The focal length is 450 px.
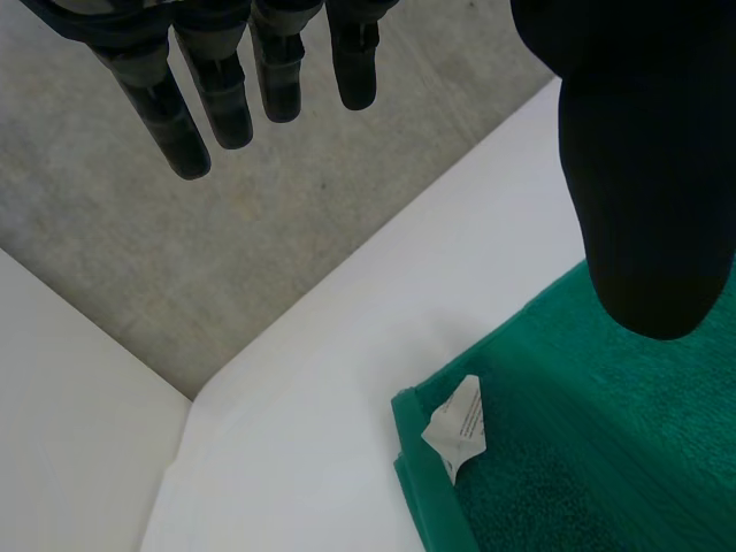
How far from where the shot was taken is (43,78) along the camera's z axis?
52.7 centimetres

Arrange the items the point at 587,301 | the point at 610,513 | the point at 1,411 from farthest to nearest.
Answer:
the point at 1,411
the point at 587,301
the point at 610,513

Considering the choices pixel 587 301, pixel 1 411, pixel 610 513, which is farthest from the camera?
pixel 1 411

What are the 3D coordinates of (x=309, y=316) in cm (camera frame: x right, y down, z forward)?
(-7.6, 4.7, 57.9)

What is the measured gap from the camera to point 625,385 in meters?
0.16

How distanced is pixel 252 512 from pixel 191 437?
248 millimetres

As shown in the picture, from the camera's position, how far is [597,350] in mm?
179

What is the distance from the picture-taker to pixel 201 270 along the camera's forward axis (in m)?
0.63

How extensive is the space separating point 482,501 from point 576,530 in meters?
0.05

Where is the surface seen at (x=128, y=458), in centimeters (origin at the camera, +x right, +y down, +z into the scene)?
(-25.7, 19.0, 47.7)

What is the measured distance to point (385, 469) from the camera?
27.3 cm

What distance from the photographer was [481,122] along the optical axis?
64.9 cm

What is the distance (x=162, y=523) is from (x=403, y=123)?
546 millimetres

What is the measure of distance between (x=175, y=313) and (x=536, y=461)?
577 millimetres

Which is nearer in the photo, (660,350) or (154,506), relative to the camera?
(660,350)

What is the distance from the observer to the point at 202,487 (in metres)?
0.41

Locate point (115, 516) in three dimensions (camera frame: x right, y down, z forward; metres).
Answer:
(-0.233, 0.218, 0.412)

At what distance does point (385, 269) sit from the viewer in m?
0.52

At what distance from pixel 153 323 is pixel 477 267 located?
1.570ft

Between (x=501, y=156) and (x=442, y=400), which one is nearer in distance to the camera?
(x=442, y=400)

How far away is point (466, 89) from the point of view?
63.1 cm

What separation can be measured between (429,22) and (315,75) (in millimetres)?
168

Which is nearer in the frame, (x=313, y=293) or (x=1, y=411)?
(x=1, y=411)
